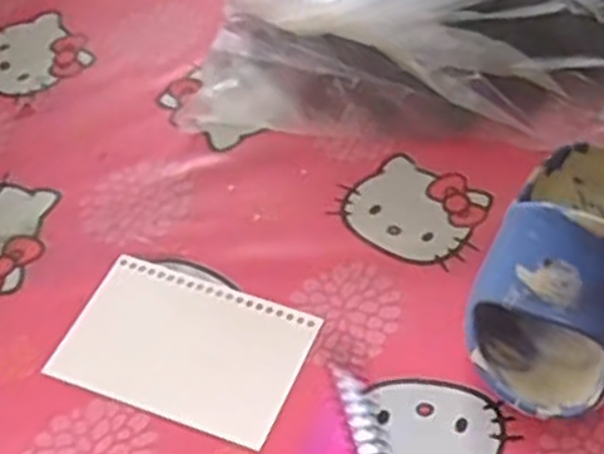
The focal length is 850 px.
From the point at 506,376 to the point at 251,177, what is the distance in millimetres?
210

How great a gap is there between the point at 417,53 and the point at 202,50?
173mm

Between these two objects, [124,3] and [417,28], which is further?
[124,3]

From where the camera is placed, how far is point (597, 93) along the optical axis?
519 mm

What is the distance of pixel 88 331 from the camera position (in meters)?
0.499

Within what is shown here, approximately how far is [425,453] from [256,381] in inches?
3.89

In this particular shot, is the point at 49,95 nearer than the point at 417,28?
No

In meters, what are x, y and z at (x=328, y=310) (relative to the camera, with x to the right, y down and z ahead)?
(0.016, 0.047, 0.486)

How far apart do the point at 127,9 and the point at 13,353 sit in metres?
0.285

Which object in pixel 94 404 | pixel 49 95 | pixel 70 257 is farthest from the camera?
pixel 49 95

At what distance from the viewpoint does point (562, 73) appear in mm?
514

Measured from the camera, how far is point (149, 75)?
0.615 m

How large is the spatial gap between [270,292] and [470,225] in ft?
0.413

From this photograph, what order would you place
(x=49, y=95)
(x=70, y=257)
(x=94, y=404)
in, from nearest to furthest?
1. (x=94, y=404)
2. (x=70, y=257)
3. (x=49, y=95)

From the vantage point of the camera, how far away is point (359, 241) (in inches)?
20.02

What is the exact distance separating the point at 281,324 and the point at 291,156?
12.1 centimetres

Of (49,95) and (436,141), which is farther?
(49,95)

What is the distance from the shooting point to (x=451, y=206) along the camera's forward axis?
0.516 metres

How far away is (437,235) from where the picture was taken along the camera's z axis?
502mm

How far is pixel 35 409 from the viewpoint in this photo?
0.476 m

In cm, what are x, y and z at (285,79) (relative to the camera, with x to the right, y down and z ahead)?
(-1.1, -9.8, 56.2)

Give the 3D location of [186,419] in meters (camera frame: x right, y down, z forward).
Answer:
(-0.058, 0.099, 0.461)

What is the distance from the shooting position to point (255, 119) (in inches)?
22.37
